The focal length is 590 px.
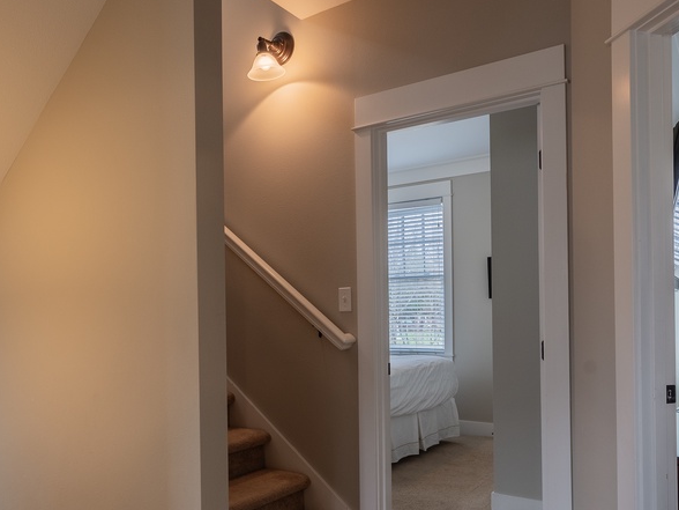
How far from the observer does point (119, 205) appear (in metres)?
2.02

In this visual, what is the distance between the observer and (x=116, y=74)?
2104 mm

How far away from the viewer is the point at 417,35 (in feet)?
8.70

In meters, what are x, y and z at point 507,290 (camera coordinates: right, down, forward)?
(0.95, 0.22, 3.28)

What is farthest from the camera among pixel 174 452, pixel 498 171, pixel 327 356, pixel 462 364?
pixel 462 364

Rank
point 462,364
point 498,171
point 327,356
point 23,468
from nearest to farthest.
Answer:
1. point 23,468
2. point 327,356
3. point 498,171
4. point 462,364

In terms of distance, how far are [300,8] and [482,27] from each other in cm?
94

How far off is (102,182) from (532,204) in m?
2.16

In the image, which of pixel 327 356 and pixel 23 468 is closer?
pixel 23 468

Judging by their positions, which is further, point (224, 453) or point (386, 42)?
point (386, 42)

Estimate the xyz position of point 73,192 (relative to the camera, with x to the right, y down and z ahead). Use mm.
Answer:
(-945, -207, 2163)

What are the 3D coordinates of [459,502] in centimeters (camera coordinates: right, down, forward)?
(75, 154, 346)

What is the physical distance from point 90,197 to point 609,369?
72.6 inches

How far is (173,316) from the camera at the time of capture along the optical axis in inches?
72.1

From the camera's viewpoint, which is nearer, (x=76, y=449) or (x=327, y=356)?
(x=76, y=449)

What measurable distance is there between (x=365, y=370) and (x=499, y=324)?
1.10m

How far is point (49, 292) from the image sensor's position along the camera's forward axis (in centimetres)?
219

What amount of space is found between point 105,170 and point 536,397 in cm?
239

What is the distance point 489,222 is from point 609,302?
163 inches

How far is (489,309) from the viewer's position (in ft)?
18.6

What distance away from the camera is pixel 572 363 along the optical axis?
6.81ft

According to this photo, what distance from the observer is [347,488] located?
8.56 feet

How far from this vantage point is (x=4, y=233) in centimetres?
240
